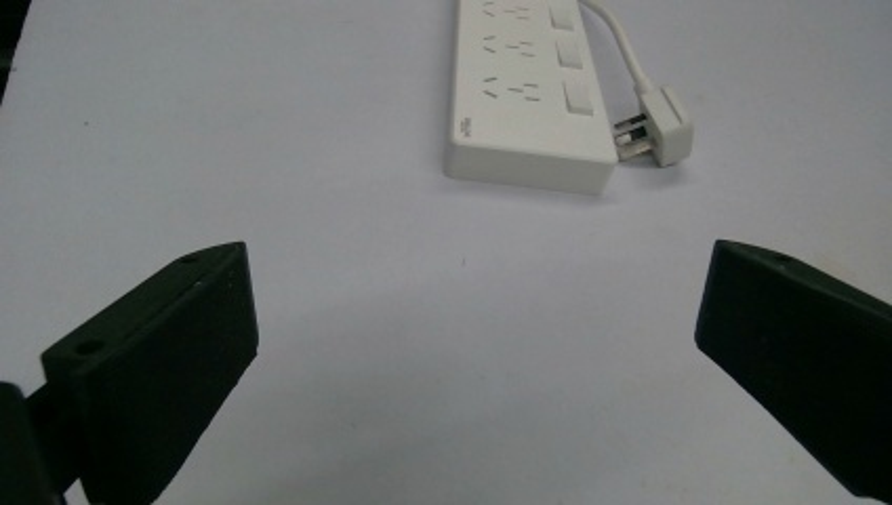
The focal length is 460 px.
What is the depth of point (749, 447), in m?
0.178
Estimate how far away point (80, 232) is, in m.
0.198
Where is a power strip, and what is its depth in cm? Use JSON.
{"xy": [531, 137], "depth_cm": 23.1}
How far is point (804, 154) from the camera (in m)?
0.291
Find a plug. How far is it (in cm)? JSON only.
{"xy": [655, 131], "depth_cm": 24.7}
